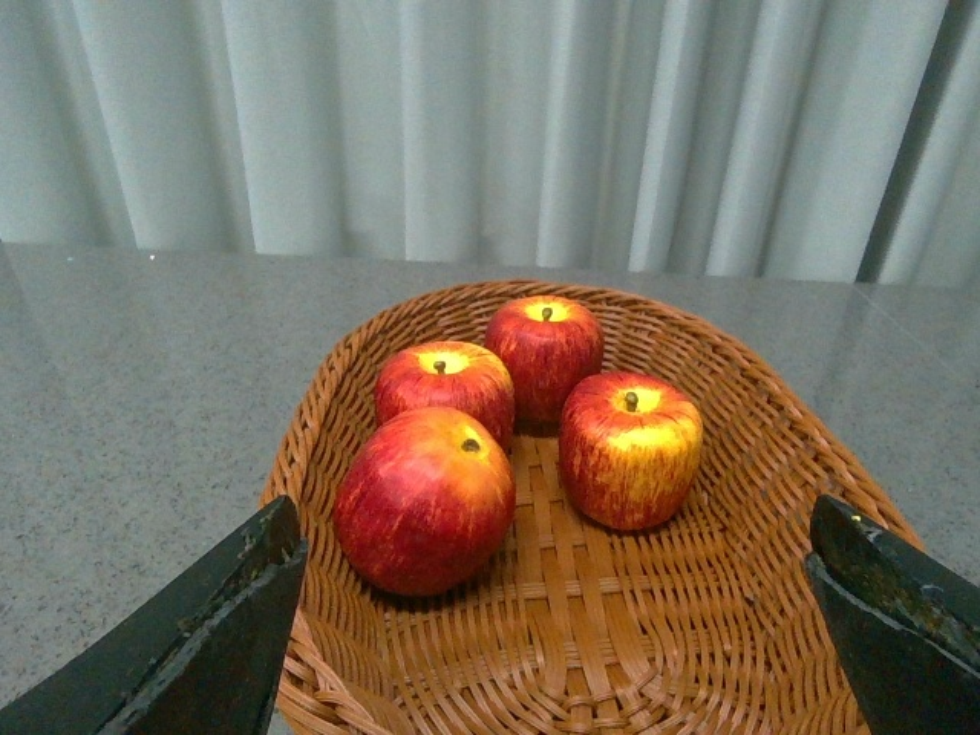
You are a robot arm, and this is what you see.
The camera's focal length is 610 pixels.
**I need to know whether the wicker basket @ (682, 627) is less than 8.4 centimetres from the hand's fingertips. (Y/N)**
N

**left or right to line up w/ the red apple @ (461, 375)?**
left

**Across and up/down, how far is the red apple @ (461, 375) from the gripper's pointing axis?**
left: 2.2 centimetres, down: 7.8 centimetres

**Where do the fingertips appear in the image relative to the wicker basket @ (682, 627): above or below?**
above

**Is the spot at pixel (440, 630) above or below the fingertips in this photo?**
below

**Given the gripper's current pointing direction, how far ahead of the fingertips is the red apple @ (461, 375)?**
around 17.8 centimetres

